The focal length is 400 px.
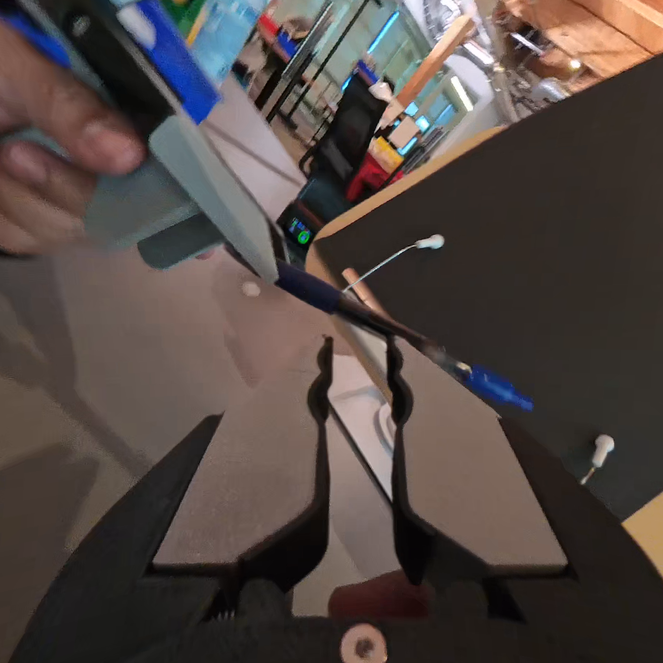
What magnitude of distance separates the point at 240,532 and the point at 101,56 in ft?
0.528

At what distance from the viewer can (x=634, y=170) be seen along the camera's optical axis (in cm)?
32.3

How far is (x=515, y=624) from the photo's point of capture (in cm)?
4.6

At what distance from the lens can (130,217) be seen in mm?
168

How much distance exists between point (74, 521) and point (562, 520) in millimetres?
187

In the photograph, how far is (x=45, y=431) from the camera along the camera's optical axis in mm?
187

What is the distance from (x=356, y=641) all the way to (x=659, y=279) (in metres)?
0.344

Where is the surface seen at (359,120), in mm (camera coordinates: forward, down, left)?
(2524, -1222, -188)

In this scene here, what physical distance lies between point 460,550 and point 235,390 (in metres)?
0.247

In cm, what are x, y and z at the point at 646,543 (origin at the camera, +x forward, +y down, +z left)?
(21.6, 13.2, -19.5)

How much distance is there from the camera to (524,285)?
0.957 ft

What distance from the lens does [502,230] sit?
0.312 m

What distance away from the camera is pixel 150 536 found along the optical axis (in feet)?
0.217

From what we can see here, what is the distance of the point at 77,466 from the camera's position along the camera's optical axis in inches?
7.28

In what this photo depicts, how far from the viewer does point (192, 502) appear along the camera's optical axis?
0.237 ft

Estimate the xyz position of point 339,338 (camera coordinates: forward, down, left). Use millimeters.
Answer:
(472, 12, -12)

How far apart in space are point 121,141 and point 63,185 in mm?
42

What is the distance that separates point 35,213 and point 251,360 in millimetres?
171
